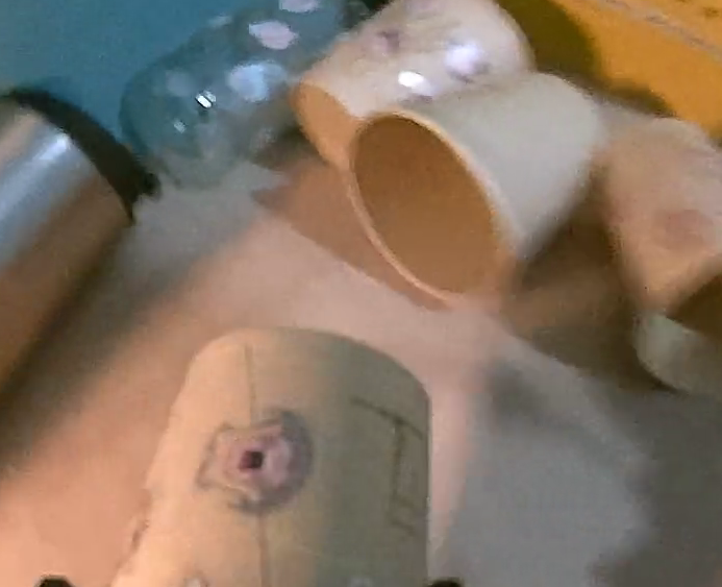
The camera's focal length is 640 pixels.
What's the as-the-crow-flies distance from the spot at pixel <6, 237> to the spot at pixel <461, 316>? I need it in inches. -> Close to 6.5 in.
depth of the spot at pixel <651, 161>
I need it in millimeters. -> It's about 230 mm away.
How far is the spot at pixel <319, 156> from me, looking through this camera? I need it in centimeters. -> It's roughly 30.5 cm from the lens.
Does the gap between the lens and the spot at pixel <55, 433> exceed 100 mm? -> yes
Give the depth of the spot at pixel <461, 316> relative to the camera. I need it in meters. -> Estimated at 0.246 m.
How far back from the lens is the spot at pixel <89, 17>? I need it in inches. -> 9.7 in from the camera.
